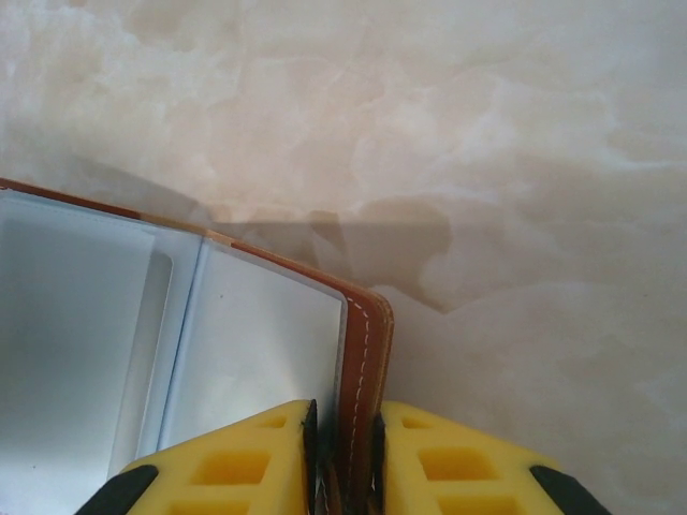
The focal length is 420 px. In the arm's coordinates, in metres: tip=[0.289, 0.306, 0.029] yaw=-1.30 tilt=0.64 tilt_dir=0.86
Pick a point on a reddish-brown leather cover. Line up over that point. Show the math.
Reddish-brown leather cover: pixel (370, 317)
Going straight down, the gripper lands at: (346, 421)
Gap right in the picture ≈ 0.006 m
Gap up in the picture ≈ 0.023 m
Picture right, in the arm's axes = (cos(yaw), sin(yaw)) = (cos(-1.30), sin(-1.30)) = (0.267, -0.964)
Picture up, in the arm's axes = (-sin(yaw), cos(yaw)) = (0.964, 0.267)
Move = gap right × picture right + gap up × picture up = 0.006 × (0.267, -0.964) + 0.023 × (0.964, 0.267) = (0.024, 0.000) m
Target = tip + move = (0.289, 0.306) + (0.024, 0.000) = (0.313, 0.306) m
Length of the move = √(0.024² + 0.000²) = 0.024 m
Lined up before the move (within 0.02 m)? 0.024 ≥ 0.02, so no
